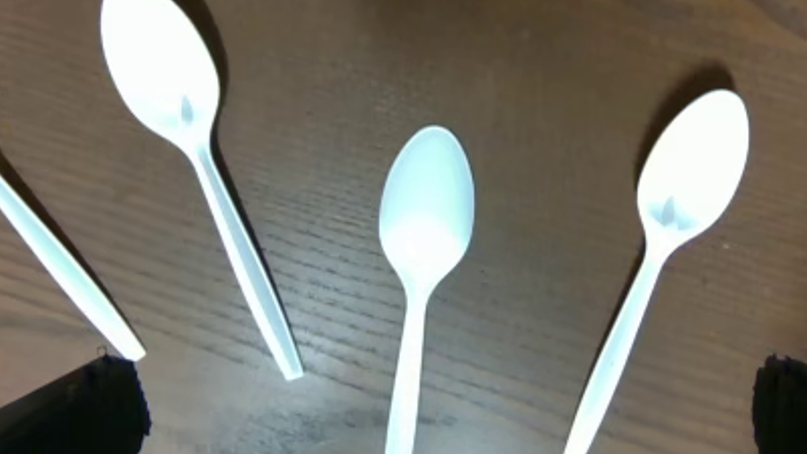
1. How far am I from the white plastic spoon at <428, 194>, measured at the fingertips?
17 cm
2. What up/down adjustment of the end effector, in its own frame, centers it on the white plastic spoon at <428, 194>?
down 5 cm
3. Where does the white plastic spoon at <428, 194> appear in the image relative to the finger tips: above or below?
above
